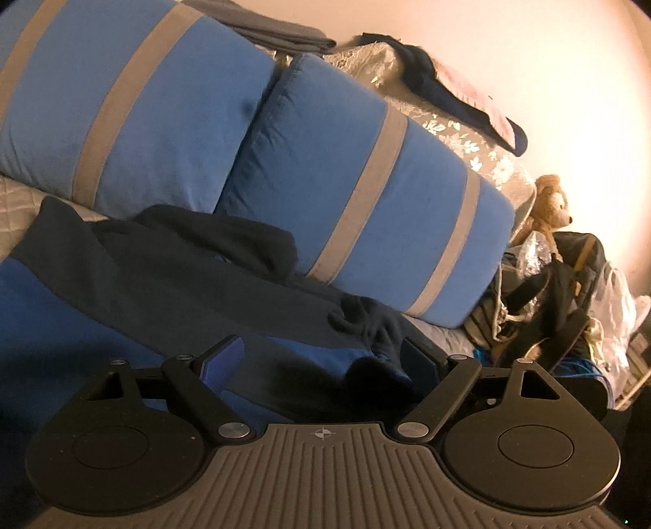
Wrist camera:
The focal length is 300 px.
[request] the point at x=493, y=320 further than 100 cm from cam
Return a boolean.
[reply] False
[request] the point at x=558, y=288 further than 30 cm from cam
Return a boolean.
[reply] True
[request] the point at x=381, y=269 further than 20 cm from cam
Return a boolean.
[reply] True
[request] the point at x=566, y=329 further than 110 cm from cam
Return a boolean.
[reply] False
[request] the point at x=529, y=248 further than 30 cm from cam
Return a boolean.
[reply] True
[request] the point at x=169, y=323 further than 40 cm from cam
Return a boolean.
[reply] False
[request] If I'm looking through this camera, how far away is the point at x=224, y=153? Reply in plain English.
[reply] Depth: 36.6 cm.
